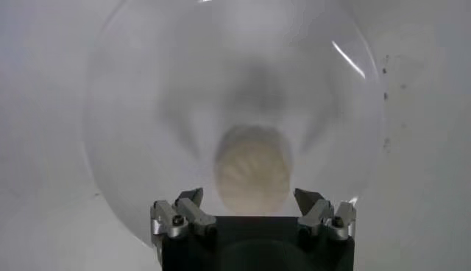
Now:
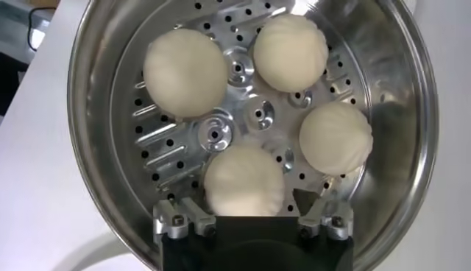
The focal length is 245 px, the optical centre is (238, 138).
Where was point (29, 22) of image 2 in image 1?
out of view
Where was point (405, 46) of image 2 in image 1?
out of view
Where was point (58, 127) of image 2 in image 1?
out of view
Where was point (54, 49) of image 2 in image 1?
out of view
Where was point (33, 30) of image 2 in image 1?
out of view
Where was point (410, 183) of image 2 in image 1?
out of view
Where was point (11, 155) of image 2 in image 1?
out of view
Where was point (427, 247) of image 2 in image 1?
out of view
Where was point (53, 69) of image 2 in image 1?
out of view
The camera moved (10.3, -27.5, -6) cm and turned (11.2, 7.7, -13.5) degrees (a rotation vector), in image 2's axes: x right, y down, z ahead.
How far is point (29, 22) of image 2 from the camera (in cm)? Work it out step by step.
In image 1: out of view, so can't triangulate
Estimated depth ≈ 82.8 cm
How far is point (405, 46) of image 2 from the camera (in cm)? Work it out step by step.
In image 1: out of view, so can't triangulate
Estimated depth ≈ 22.7 cm
